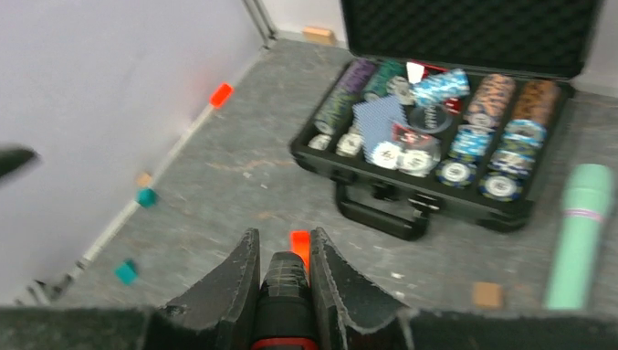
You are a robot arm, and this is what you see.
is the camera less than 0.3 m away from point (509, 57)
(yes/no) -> no
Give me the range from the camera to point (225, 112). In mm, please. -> approx. 805 mm
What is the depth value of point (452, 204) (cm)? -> approx. 47.4 cm
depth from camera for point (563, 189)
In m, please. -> approx. 0.489 m
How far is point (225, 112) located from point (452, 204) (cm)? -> approx. 50.1 cm
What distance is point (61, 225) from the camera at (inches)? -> approx. 28.7 in
